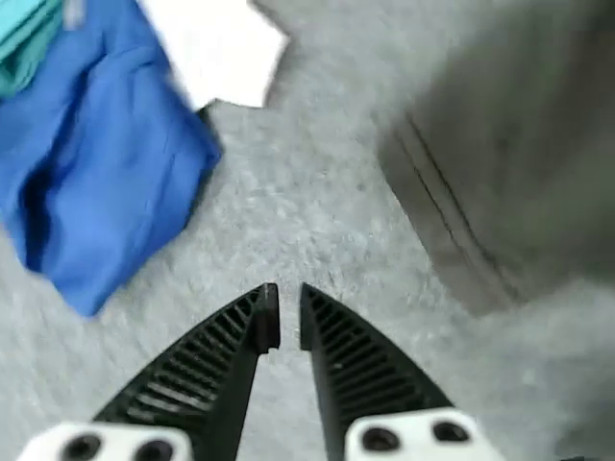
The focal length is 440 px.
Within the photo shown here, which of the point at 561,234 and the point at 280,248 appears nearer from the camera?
the point at 561,234

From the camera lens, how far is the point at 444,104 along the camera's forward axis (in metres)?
0.154

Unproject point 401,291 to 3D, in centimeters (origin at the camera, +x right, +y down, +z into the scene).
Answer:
(4.2, 2.6, 17.3)

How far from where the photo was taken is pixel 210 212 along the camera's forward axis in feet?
0.658

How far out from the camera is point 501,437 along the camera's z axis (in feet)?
0.551

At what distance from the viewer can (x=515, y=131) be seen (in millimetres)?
147

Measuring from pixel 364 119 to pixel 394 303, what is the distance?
7.4 cm

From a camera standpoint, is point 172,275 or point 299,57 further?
point 172,275

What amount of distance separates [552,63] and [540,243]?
5.9cm

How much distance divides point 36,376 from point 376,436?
27.5 centimetres

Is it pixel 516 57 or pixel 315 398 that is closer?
pixel 516 57

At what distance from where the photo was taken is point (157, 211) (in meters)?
0.190

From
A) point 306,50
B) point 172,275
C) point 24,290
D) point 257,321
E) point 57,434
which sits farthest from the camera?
point 24,290

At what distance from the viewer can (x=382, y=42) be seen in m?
0.159

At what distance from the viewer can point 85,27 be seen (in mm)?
175

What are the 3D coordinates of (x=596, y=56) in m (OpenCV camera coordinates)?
(0.092, -0.052, 0.134)

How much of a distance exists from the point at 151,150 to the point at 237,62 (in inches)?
1.99

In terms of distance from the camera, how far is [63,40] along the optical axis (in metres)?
0.180

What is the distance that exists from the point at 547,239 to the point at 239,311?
0.108 m

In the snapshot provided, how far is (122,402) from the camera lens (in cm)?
8.4

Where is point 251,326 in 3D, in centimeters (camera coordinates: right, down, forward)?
(-1.1, 2.6, 11.4)

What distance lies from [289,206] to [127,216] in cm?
7.2

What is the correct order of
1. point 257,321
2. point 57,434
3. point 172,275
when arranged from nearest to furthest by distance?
1. point 57,434
2. point 257,321
3. point 172,275
